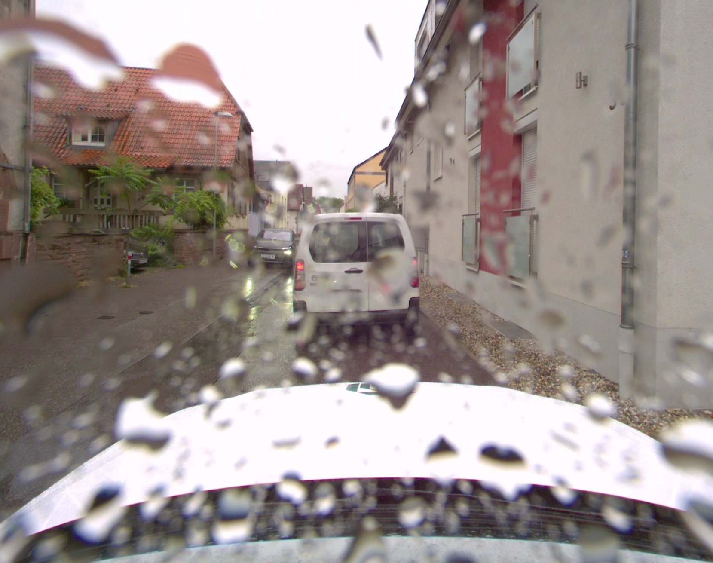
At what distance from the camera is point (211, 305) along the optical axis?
8.67 meters

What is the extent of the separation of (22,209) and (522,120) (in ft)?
33.5

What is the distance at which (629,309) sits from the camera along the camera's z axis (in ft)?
12.6

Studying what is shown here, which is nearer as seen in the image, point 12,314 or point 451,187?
point 12,314

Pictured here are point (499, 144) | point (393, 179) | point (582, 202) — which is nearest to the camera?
point (582, 202)

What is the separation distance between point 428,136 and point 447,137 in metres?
2.55

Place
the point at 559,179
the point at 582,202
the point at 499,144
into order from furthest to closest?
the point at 499,144, the point at 559,179, the point at 582,202

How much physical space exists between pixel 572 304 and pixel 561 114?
7.75 ft

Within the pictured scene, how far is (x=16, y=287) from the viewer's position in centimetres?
909

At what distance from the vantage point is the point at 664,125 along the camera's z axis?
339 centimetres

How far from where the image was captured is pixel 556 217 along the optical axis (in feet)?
17.1

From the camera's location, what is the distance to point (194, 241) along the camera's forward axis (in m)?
16.7

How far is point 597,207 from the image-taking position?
432 centimetres

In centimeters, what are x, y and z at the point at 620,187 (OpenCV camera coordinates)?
(252, -88, 377)

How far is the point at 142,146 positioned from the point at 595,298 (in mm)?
20133

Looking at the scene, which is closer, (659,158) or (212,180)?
(659,158)

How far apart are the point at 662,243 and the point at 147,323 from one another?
709 centimetres

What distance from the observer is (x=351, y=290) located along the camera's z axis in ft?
18.5

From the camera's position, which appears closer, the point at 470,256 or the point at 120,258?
the point at 470,256

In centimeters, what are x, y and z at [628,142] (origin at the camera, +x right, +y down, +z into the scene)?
(254, -127, 362)

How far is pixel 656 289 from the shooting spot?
11.9 ft

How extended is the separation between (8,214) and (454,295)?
9.52m

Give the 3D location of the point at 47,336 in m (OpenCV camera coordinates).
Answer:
(-4.20, 0.70, 6.05)
